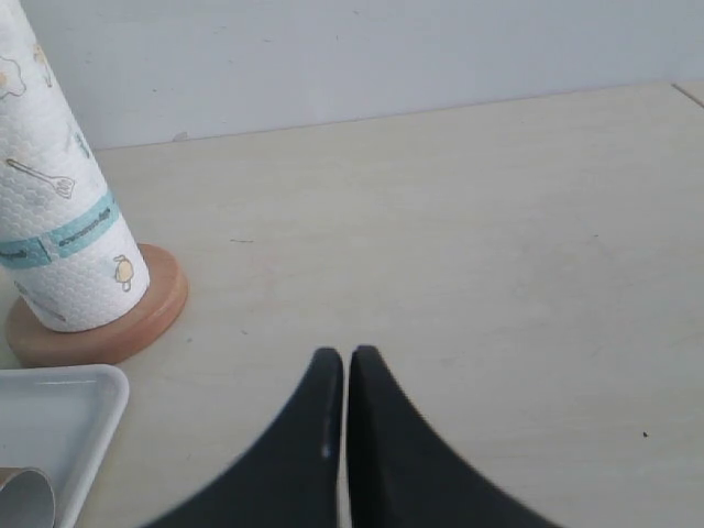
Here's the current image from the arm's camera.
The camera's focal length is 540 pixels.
lens-to-point (252,422) distance (metres) = 0.321
point (121,254) depth estimate (metres) = 0.370
farther item, point (596,119) vs point (343,263) = point (596,119)
dist point (322,68) to point (343,263) (metres) = 0.283
point (322,68) observed depth (metres) = 0.618
